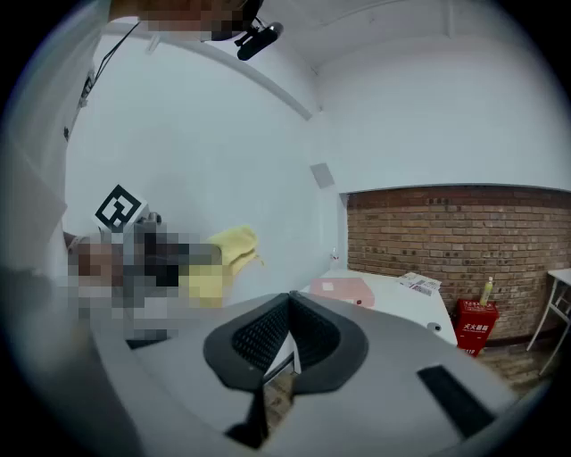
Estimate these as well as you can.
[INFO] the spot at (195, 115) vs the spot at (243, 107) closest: The spot at (195, 115)
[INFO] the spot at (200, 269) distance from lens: 17.7 cm
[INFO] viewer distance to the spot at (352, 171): 102.9 cm
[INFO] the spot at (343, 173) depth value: 108.6 cm
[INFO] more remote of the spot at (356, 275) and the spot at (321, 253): The spot at (321, 253)
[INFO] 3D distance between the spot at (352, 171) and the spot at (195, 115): 112.7 cm
